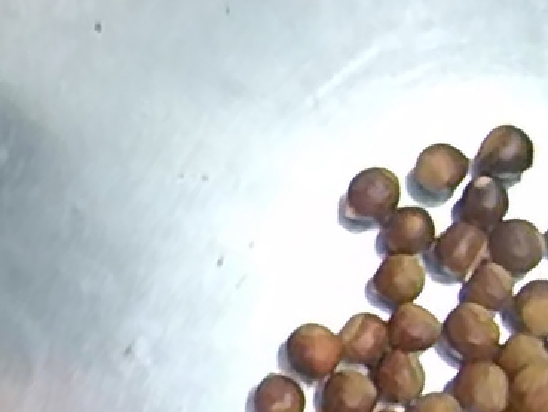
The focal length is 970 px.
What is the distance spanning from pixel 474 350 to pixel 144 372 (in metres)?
0.146

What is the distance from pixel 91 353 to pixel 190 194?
88mm

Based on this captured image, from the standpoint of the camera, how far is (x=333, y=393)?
0.415 m

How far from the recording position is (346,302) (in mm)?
459

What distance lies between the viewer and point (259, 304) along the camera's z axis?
0.445m

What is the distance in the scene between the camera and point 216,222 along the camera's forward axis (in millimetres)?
454

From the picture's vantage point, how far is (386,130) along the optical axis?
1.574ft

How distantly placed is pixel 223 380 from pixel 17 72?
0.619 ft

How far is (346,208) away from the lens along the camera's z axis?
46.3 centimetres

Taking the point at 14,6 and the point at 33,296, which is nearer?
the point at 33,296

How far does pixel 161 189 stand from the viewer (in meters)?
0.459

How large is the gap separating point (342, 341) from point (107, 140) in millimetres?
150

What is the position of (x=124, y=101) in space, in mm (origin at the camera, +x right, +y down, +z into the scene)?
(-74, -51, 477)

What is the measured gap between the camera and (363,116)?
0.482 meters

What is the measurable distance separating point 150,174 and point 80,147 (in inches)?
1.49

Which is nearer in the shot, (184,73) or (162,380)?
(162,380)

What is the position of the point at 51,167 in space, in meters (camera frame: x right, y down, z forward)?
(-0.108, -0.019, 0.465)

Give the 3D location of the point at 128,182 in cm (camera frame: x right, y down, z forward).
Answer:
(-6.9, -1.1, 46.1)

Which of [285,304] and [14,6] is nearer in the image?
[285,304]

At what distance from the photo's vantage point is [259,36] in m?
0.492

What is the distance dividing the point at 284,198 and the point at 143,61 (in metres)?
0.101
